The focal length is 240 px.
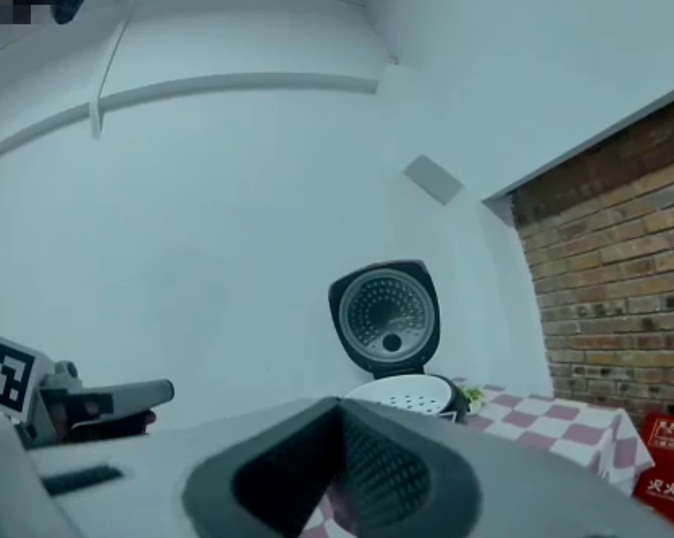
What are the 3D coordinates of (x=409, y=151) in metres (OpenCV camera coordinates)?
(0.295, -0.488, 0.931)

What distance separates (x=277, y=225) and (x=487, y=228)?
0.787 metres

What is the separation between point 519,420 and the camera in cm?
45.9

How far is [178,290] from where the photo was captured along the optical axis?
676mm

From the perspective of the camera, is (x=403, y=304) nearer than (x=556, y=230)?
Yes

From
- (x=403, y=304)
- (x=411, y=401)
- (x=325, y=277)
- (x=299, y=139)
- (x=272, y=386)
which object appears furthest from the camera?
(x=299, y=139)

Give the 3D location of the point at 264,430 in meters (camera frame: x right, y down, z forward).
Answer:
(-0.024, 0.053, 0.069)

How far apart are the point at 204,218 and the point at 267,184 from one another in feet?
0.799

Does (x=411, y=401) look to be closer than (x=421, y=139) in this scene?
Yes

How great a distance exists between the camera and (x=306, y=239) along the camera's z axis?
818 mm

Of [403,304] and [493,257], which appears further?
[493,257]

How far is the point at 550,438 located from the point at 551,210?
77.2 centimetres

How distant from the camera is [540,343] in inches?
31.61

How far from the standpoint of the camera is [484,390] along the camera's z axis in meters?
0.677

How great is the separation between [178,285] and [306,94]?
94.0 cm

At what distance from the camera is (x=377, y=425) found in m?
0.079

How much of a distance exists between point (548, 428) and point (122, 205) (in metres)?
1.380

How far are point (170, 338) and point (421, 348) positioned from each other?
0.709m

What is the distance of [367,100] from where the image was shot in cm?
104.8

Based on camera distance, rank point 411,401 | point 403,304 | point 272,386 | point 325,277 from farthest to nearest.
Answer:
point 325,277 → point 272,386 → point 403,304 → point 411,401

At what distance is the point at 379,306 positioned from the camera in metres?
0.589

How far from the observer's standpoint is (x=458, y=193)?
3.014 ft

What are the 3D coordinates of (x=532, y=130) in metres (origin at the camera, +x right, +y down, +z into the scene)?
(0.618, -0.455, 0.597)
